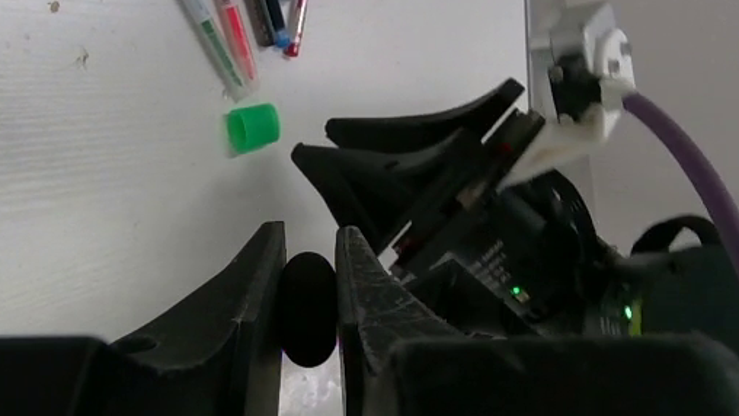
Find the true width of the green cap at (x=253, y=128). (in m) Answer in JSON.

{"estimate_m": 0.031}

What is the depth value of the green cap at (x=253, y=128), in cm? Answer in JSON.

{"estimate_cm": 34.9}

